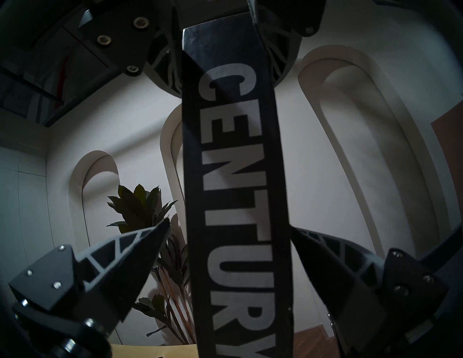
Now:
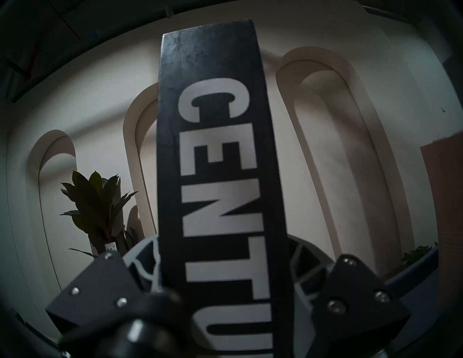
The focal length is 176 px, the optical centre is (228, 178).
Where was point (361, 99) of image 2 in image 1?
[386, 90]
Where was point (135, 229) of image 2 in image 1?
[176, 236]
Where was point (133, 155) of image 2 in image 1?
[171, 168]
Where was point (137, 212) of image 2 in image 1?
[178, 219]
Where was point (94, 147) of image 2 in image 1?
[135, 164]
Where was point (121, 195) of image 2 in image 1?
[163, 205]
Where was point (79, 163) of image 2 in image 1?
[121, 179]
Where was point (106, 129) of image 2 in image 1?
[144, 147]
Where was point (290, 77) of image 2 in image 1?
[313, 78]
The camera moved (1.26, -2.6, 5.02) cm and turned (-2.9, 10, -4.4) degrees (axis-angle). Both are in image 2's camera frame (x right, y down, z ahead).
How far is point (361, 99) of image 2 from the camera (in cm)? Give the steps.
Match in image 1: (386, 90)
Lens distortion: too large to triangulate
Depth by eye: about 143.0 cm
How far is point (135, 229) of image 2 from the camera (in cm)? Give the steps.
Match in image 1: (176, 236)
Lens distortion: small
Without the rotation = (176, 236) rotated by (2.9, -10, 4.4) degrees = (137, 224)
Parallax in y = 224 - 229 = -5 px, too small to triangulate
Depth by eye: about 123.7 cm
